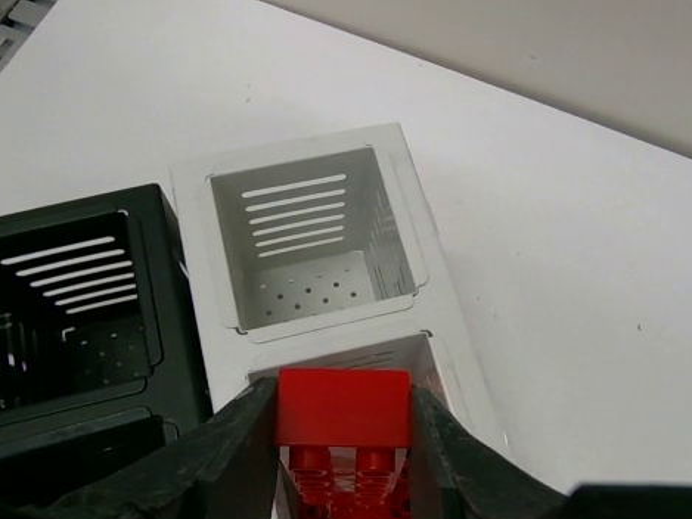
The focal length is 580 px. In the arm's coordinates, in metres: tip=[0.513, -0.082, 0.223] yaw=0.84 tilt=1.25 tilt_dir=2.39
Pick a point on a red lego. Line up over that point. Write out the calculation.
Red lego: pixel (343, 403)
Where the gripper would land: (342, 398)
Gap right in the image ≈ -0.001 m
Gap up in the image ≈ -0.003 m
Image right, in the arm's axes = (cos(yaw), sin(yaw)) = (cos(0.84), sin(0.84)) = (0.667, 0.745)
Image up, in the arm's axes = (-sin(yaw), cos(yaw)) = (-0.745, 0.667)
Move = gap right · image right + gap up · image up = -0.001 · (0.667, 0.745) + (-0.003) · (-0.745, 0.667) = (0.002, -0.003) m
Goal = tip + move = (0.513, -0.082) + (0.002, -0.003) = (0.515, -0.085) m
Distance to move = √(0.002² + (-0.003)²) = 0.004 m
Lined up before moving (within 0.02 m)? 0.004 < 0.02, so yes
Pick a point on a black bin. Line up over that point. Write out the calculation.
Black bin: pixel (177, 314)
Where the gripper would land: (342, 398)
Gap right in the image ≈ -0.065 m
Gap up in the image ≈ 0.053 m
Image right, in the arm's axes = (cos(yaw), sin(yaw)) = (cos(0.84), sin(0.84)) = (0.667, 0.745)
Image up, in the arm's axes = (-sin(yaw), cos(yaw)) = (-0.745, 0.667)
Move = gap right · image right + gap up · image up = -0.065 · (0.667, 0.745) + 0.053 · (-0.745, 0.667) = (-0.083, -0.013) m
Goal = tip + move = (0.513, -0.082) + (-0.083, -0.013) = (0.430, -0.095) m
Distance to move = √((-0.083)² + (-0.013)²) = 0.084 m
Lined up before moving (within 0.02 m)? 0.084 ≥ 0.02, so no
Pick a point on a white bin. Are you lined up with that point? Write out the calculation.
White bin: pixel (388, 145)
Where the gripper would land: (342, 398)
Gap right in the image ≈ 0.020 m
Gap up in the image ≈ 0.138 m
Image right, in the arm's axes = (cos(yaw), sin(yaw)) = (cos(0.84), sin(0.84)) = (0.667, 0.745)
Image up, in the arm's axes = (-sin(yaw), cos(yaw)) = (-0.745, 0.667)
Move = gap right · image right + gap up · image up = 0.020 · (0.667, 0.745) + 0.138 · (-0.745, 0.667) = (-0.089, 0.107) m
Goal = tip + move = (0.513, -0.082) + (-0.089, 0.107) = (0.424, 0.025) m
Distance to move = √((-0.089)² + 0.107²) = 0.139 m
Lined up (within 0.02 m)? 0.139 ≥ 0.02, so no
